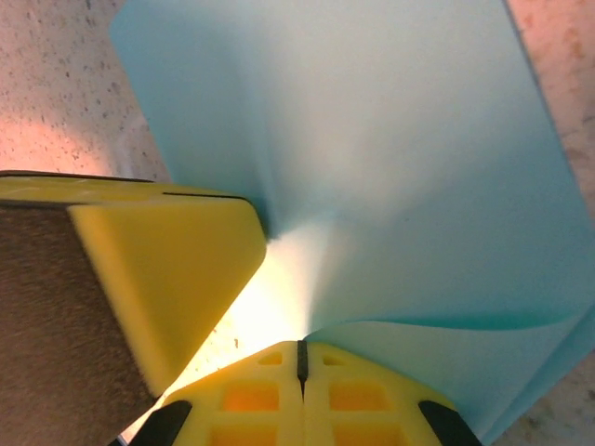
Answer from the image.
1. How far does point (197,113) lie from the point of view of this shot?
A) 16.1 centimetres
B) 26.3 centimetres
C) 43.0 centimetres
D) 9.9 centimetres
D) 9.9 centimetres
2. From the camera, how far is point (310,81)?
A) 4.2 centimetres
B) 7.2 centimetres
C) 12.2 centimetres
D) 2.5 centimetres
B) 7.2 centimetres
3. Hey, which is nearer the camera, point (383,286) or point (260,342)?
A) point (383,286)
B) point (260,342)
A) point (383,286)
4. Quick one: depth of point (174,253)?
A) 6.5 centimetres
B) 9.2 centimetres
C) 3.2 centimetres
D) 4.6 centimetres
A) 6.5 centimetres
